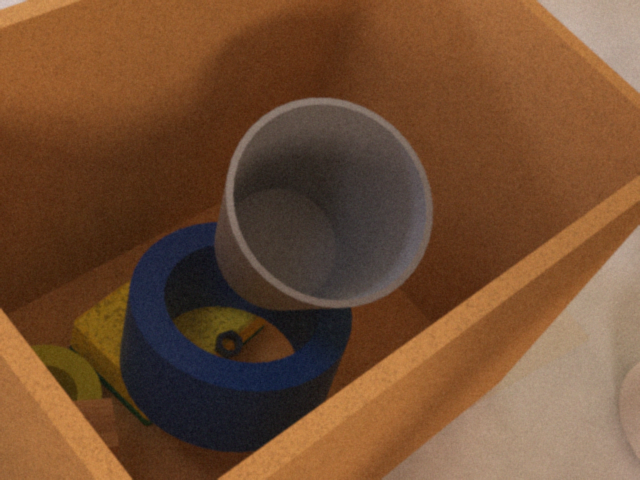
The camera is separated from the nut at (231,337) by 544 mm.
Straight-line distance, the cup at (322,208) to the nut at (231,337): 88 mm.
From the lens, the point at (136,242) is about 599 mm away.
